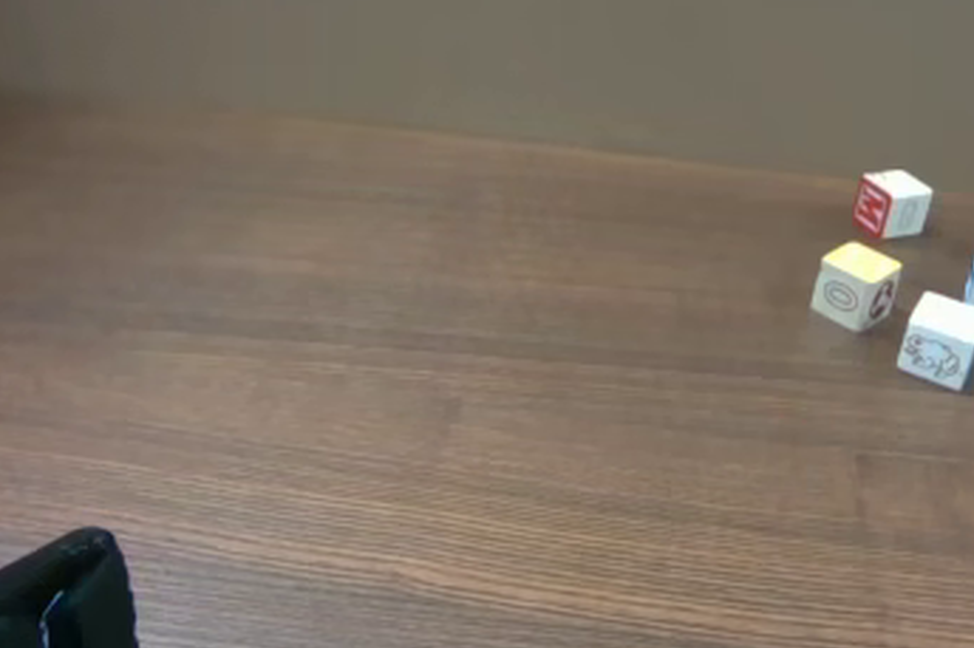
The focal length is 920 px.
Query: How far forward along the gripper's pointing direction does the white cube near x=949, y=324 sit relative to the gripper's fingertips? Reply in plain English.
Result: Depth-wise, along the approach, the white cube near x=949, y=324 lies in front of the fingers by 28.5 centimetres.
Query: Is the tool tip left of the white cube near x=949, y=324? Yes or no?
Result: Yes
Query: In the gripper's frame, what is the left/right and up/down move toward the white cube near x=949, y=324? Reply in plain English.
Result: Aligning the claw with the white cube near x=949, y=324 in the end effector's frame takes 16.5 centimetres to the right and 13.8 centimetres down.
